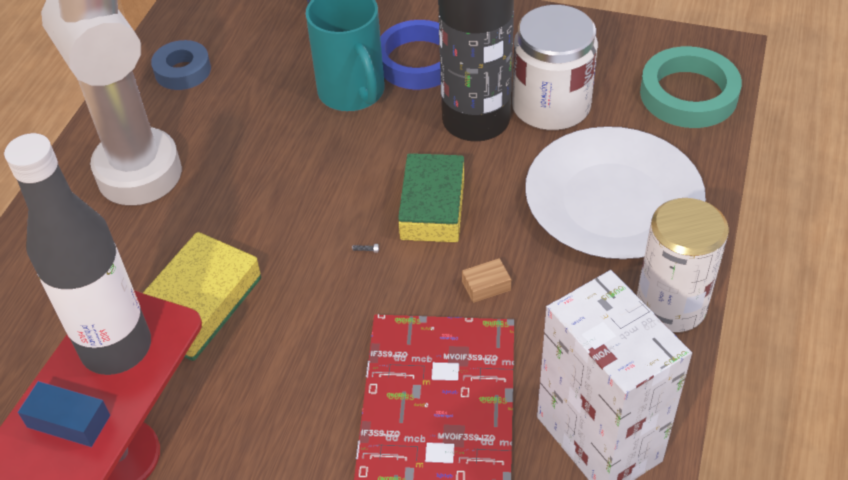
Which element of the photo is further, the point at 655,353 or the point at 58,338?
the point at 58,338

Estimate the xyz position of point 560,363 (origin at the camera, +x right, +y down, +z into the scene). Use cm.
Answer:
(10.8, 9.8, 86.2)

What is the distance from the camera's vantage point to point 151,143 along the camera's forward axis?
1.125 m

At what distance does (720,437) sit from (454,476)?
963 millimetres

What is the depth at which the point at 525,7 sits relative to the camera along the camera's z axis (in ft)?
4.365

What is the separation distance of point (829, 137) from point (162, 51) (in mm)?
1442

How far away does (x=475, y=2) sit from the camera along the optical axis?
3.421ft

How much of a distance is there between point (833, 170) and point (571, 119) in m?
1.141

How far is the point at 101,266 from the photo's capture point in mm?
800

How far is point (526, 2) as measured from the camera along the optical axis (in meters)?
1.337

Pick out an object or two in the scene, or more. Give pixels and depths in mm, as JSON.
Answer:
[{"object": "mug", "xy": [346, 52], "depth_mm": 1159}, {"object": "bottle", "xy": [78, 263], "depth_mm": 782}]

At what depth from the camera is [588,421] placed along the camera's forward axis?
0.865 meters

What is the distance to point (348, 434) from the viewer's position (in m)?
0.959

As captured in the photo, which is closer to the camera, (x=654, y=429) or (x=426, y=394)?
(x=654, y=429)

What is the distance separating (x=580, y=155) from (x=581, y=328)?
37.1 centimetres

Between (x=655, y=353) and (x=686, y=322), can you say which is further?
(x=686, y=322)

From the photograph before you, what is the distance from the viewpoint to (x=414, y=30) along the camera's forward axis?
128.5 centimetres

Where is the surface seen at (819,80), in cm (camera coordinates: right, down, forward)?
(83.3, -33.6, 228.9)
